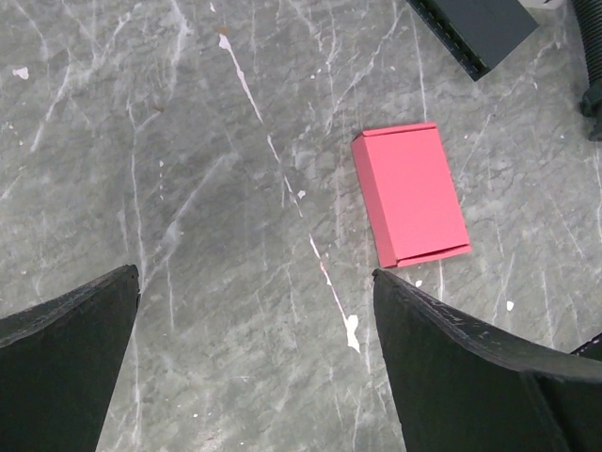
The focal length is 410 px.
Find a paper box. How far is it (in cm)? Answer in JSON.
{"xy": [400, 159], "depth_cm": 38.1}
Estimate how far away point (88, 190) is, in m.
0.33
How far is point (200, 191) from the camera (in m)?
0.36
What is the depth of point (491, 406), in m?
0.07
